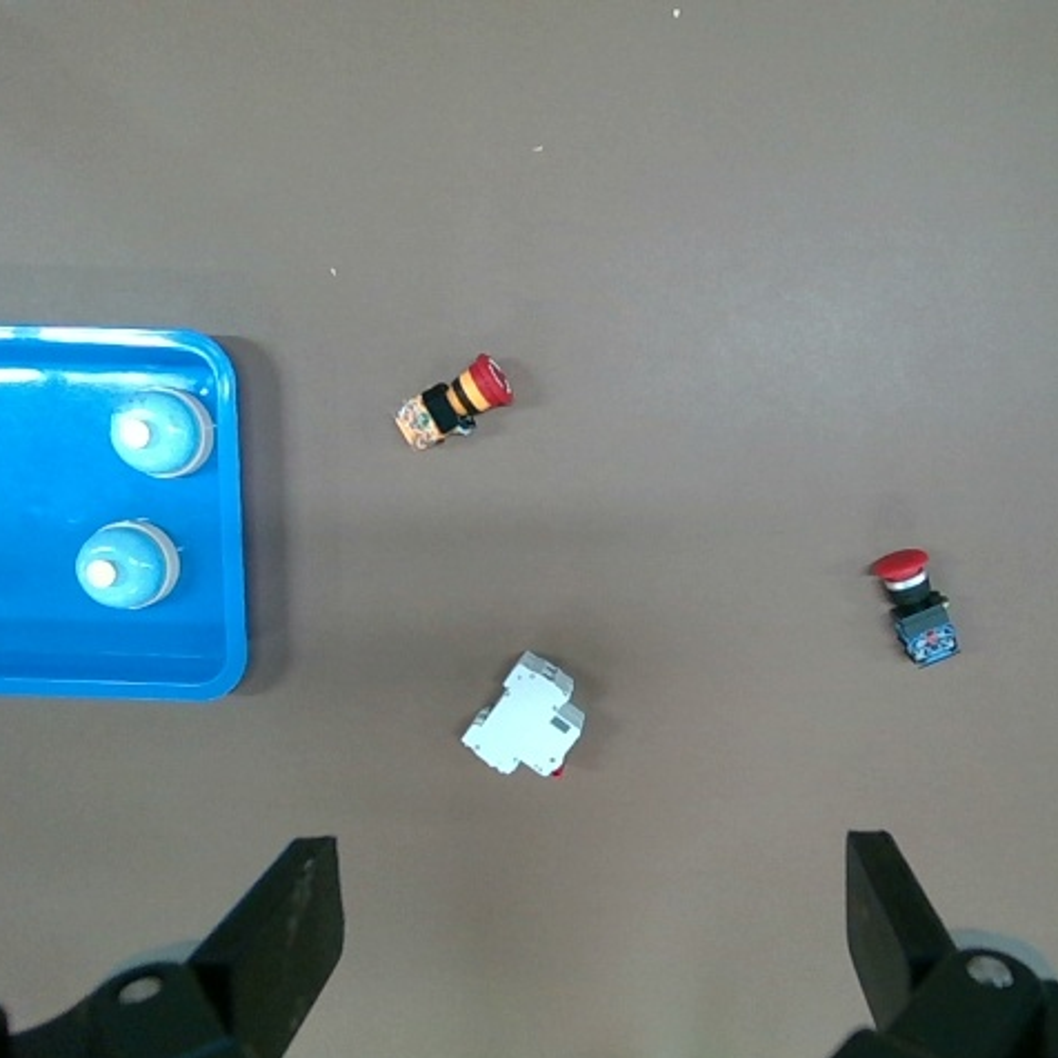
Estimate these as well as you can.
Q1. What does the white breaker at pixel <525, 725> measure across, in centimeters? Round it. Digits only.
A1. 7

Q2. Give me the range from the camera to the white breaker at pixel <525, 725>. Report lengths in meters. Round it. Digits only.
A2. 0.61

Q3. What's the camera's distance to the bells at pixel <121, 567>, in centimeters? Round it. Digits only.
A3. 60

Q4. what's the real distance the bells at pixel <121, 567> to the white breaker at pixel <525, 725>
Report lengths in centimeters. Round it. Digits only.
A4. 30

